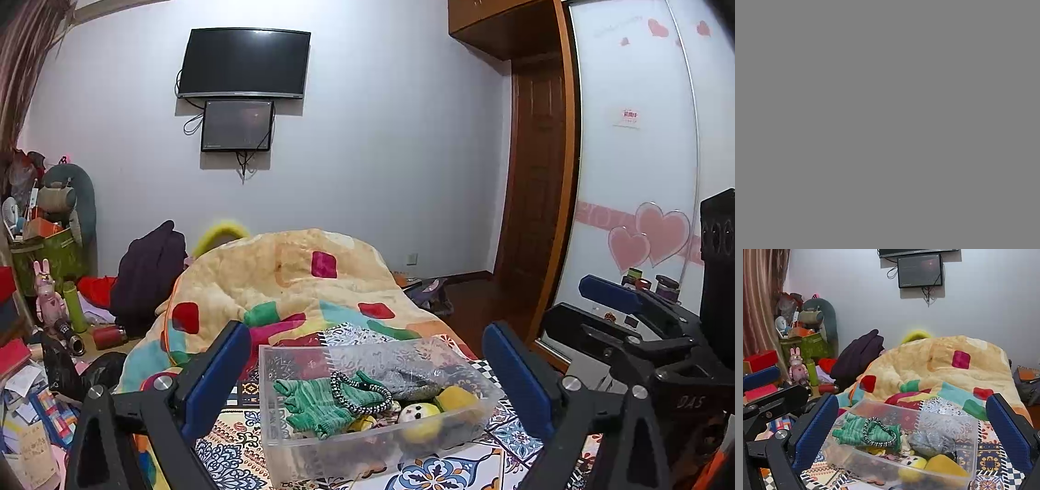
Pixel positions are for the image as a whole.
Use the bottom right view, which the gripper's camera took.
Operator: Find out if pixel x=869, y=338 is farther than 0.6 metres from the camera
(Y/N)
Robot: Y.
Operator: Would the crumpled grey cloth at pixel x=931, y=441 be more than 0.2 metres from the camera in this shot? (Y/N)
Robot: Y.
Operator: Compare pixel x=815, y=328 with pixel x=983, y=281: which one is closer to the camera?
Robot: Pixel x=983, y=281.
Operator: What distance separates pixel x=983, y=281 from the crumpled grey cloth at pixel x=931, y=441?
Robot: About 1.54 metres apart.
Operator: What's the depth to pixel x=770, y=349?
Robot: Depth: 1.65 metres.
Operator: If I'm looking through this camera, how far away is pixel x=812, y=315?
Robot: Close to 1.78 metres.
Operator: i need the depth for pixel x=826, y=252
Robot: Close to 1.67 metres.
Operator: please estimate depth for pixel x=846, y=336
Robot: Depth: 1.97 metres.
